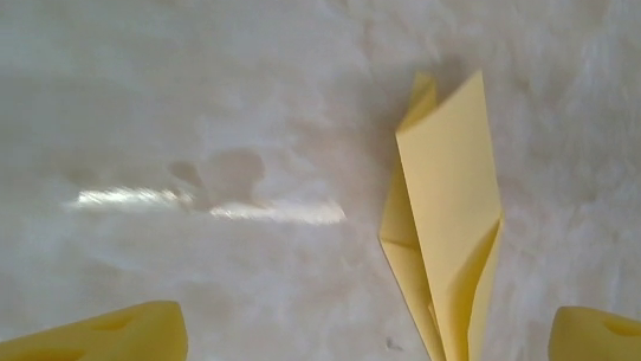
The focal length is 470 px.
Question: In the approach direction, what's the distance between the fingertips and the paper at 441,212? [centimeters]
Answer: 12.5 cm

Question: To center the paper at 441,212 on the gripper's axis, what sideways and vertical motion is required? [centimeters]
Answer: 3.6 cm to the right / 5.3 cm down

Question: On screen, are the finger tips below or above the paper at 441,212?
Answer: below

